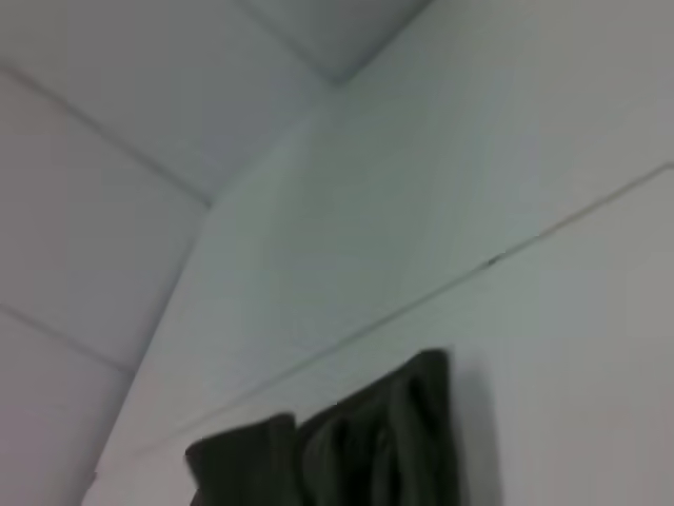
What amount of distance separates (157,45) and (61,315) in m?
0.452

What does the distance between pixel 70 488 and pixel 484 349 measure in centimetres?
74.9

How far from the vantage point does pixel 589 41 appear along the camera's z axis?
1.736ft

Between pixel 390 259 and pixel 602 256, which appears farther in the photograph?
pixel 390 259

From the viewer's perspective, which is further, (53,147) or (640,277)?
(53,147)

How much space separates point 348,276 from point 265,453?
8.92 inches

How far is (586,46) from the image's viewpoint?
0.528m

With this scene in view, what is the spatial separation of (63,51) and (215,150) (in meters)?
0.288

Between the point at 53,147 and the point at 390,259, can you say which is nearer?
the point at 390,259

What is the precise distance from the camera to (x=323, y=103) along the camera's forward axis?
3.538ft

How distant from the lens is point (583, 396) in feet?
1.076

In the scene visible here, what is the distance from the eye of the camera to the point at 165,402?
83.2cm

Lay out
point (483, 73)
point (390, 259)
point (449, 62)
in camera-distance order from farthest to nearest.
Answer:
point (449, 62), point (483, 73), point (390, 259)

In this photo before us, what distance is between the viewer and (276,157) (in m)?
1.122

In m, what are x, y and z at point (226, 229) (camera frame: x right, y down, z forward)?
(-0.200, -0.046, 1.103)

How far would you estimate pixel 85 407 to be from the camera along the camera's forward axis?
3.213 feet

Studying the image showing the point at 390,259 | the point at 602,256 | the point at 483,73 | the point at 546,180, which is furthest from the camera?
the point at 483,73

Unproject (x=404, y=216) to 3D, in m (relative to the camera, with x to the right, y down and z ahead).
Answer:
(0.059, -0.037, 0.603)

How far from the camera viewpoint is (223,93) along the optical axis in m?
1.079

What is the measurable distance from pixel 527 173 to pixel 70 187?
86.7cm

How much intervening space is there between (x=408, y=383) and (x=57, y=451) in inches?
28.53

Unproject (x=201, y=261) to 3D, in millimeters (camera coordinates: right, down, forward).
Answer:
(-244, 11, 1105)

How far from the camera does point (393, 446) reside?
1.227 ft
